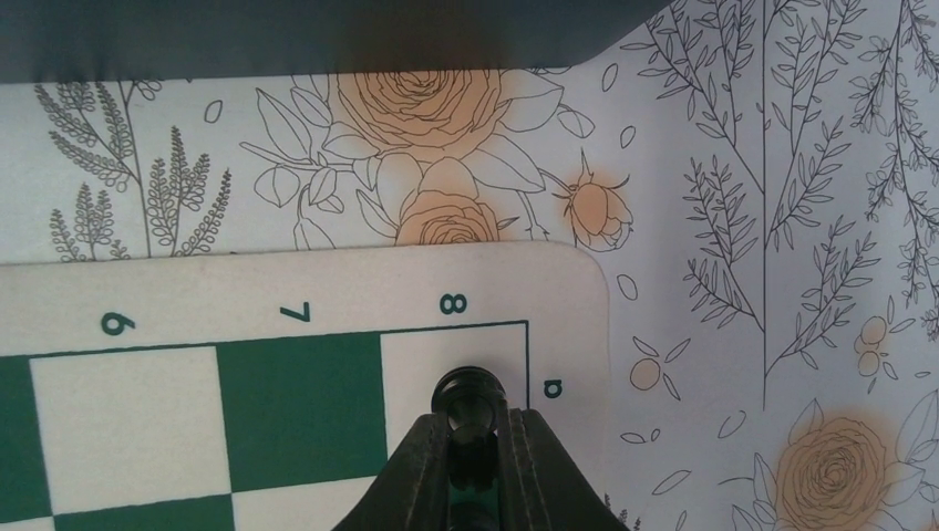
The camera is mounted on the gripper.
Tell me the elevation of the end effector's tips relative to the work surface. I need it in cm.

The tips are 2.7 cm up.

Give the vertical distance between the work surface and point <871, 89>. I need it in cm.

Its height is 0.0 cm.

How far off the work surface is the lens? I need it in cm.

The camera is at 11.6 cm.

